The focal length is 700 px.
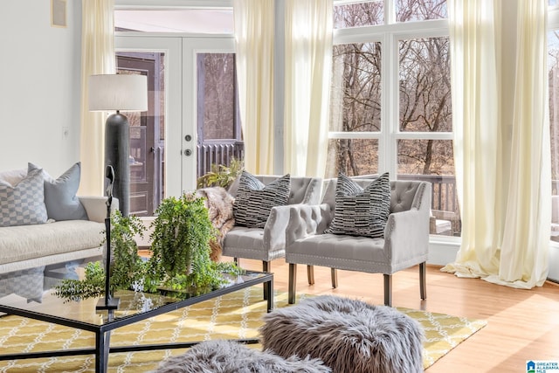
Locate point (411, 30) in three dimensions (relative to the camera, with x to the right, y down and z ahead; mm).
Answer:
(1170, -1383, 6219)

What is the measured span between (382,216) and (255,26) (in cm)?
283

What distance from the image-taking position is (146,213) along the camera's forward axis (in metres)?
7.11

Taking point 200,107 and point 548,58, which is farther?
point 200,107

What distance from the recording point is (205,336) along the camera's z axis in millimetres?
3951

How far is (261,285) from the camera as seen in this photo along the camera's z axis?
5289 mm

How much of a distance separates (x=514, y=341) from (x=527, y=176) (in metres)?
1.85

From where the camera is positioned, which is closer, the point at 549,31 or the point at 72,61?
the point at 549,31

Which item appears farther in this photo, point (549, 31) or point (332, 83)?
point (332, 83)

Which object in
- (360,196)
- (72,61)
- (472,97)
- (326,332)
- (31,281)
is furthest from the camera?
(72,61)

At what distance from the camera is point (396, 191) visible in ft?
16.2

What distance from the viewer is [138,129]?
7.00 m

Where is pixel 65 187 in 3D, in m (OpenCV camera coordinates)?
(-1.64, 0.01, 5.39)

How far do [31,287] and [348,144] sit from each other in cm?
382

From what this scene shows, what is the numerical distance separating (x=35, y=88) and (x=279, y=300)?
3.23 metres

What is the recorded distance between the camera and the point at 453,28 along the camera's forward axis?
5852 millimetres

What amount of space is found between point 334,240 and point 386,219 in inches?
15.7

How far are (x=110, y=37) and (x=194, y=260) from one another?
4.02 metres

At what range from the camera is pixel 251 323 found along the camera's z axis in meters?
4.23

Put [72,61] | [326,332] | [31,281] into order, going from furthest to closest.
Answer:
[72,61] > [31,281] > [326,332]

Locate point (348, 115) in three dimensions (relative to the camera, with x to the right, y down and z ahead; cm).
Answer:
(66, -67, 664)

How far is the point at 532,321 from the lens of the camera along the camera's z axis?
4344mm

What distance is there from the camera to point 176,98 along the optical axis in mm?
7035
